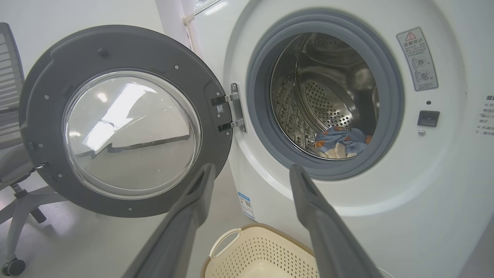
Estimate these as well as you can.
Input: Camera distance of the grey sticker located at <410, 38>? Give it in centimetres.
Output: 23.0 cm
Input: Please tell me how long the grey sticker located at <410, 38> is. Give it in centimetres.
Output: 8.1 cm
